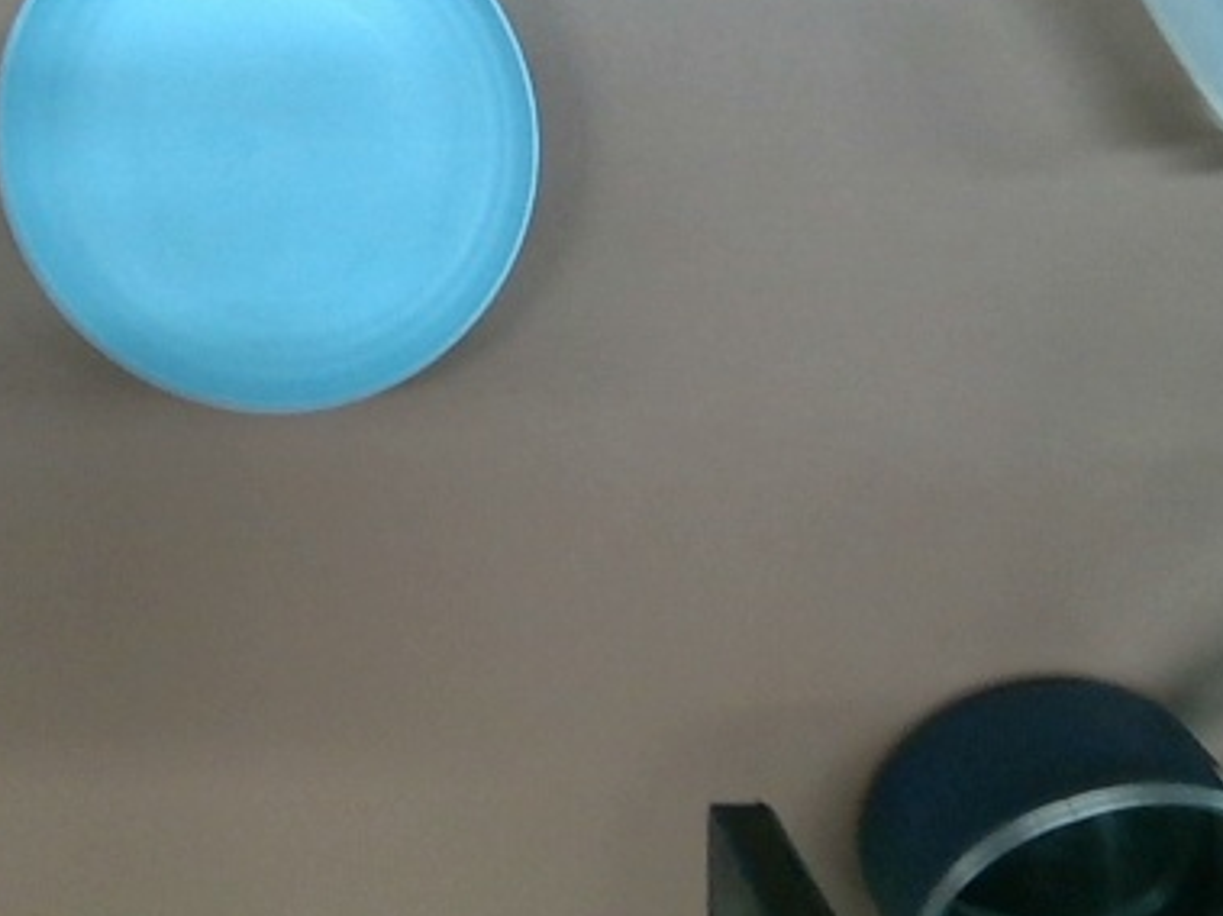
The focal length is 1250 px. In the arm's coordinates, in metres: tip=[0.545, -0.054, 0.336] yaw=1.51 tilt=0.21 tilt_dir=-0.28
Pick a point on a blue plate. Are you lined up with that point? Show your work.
Blue plate: pixel (266, 91)
Going straight down, the gripper lands at: (431, 248)
Offset right in the picture ≈ -0.061 m
Offset up in the picture ≈ 0.059 m
Picture right, in the arm's axes = (cos(yaw), sin(yaw)) = (cos(1.51), sin(1.51)) = (0.061, 0.998)
Picture up, in the arm's axes = (-sin(yaw), cos(yaw)) = (-0.998, 0.061)
Move = offset right × picture right + offset up × picture up = -0.061 × (0.061, 0.998) + 0.059 × (-0.998, 0.061) = (-0.063, -0.057) m
Target = tip + move = (0.545, -0.054) + (-0.063, -0.057) = (0.482, -0.111) m
Length of the move = √((-0.063)² + (-0.057)²) = 0.085 m
Lined up (within 0.02 m)? 0.085 ≥ 0.02, so no
